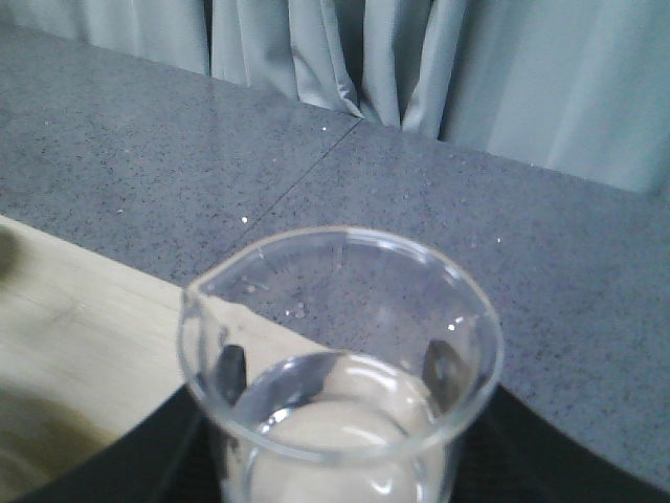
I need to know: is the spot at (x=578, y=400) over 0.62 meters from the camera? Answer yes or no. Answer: no
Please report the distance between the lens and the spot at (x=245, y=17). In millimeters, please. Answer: 554 millimeters
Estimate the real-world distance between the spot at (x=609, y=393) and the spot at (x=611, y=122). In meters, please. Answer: 0.278 meters
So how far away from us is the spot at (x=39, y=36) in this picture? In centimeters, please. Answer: 67.5 centimeters
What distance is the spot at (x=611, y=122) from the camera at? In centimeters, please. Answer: 47.3 centimeters
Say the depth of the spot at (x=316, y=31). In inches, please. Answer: 20.9 inches
